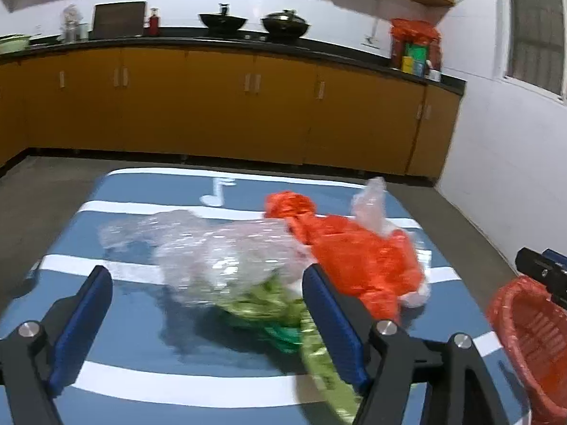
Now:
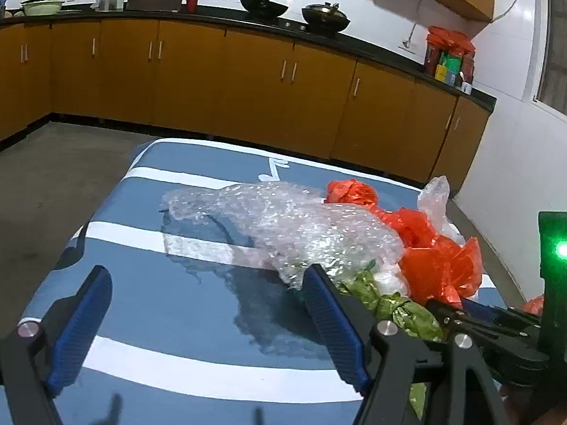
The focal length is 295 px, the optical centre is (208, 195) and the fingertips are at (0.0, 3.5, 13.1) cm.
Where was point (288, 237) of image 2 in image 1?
[199, 258]
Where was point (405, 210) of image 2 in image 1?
[334, 217]
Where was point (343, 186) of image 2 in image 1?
[273, 200]
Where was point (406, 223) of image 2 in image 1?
[336, 229]
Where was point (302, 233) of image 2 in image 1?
[211, 253]
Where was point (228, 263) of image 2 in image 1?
[160, 283]
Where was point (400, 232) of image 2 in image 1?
[325, 240]
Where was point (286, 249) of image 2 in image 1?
[196, 269]
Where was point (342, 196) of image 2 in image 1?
[273, 209]
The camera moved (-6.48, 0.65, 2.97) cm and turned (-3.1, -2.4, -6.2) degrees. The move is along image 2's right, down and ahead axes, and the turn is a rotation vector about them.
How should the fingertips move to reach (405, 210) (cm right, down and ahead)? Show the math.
In image 1: (334, 217)
Lens distortion: too large to triangulate
Depth by eye ≈ 27.3 cm
Right of the camera ≈ 21.8 cm
Down from the camera ≈ 1.7 cm
Offset = (right, down, depth) - fingertips = (21.8, 1.7, 27.3) - (0.0, 3.5, 13.1) = (21.8, -1.8, 14.2) cm
Would closing now pinch that exact spot? no
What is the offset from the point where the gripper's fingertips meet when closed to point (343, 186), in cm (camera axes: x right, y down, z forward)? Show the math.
In image 1: (273, 200)
Lens distortion: too large to triangulate
Depth by eye ≈ 33.3 cm
Right of the camera ≈ 16.4 cm
Down from the camera ≈ -1.1 cm
Offset = (right, down, depth) - fingertips = (16.4, -1.1, 33.3) - (0.0, 3.5, 13.1) = (16.4, -4.6, 20.2) cm
Would closing now pinch that exact spot? no
